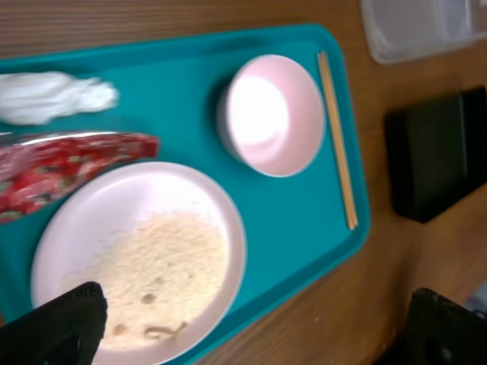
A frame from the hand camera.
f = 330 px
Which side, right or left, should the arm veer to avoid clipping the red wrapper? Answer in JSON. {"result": "right"}
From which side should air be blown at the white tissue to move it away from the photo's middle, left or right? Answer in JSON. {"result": "right"}
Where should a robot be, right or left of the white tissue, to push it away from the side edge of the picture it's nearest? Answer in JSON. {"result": "left"}
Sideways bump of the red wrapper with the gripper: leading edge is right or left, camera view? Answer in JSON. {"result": "left"}
